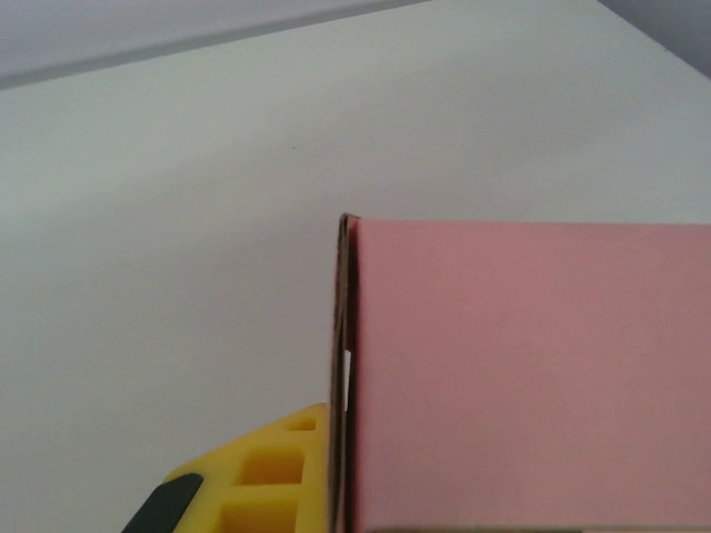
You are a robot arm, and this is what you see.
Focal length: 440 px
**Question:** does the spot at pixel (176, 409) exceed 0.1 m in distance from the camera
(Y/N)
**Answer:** Y

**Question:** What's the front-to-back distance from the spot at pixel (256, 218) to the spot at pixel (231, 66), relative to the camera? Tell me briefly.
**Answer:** Close to 0.096 m.

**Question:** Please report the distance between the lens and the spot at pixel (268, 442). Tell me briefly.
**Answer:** It's roughly 0.073 m from the lens.

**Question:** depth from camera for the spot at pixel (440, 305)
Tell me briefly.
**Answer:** Looks like 0.064 m.

